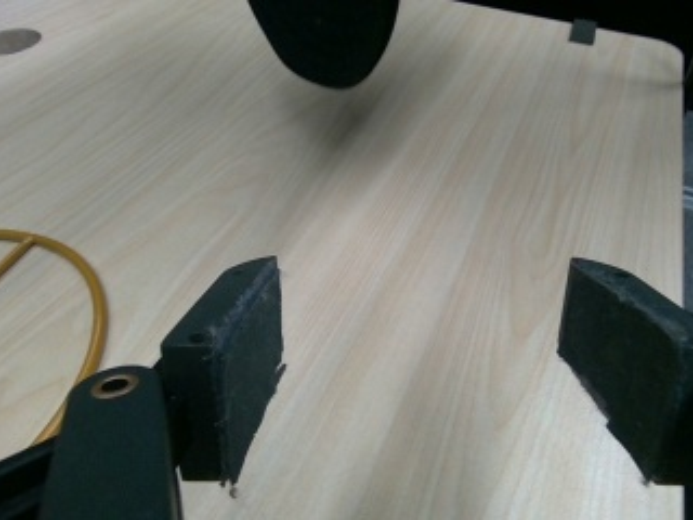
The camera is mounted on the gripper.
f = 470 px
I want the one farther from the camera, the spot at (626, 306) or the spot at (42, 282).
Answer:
The spot at (42, 282).
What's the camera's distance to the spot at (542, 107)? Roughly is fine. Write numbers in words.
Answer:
Thirteen inches.
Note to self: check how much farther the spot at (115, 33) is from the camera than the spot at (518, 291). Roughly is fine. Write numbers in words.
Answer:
Eight inches.
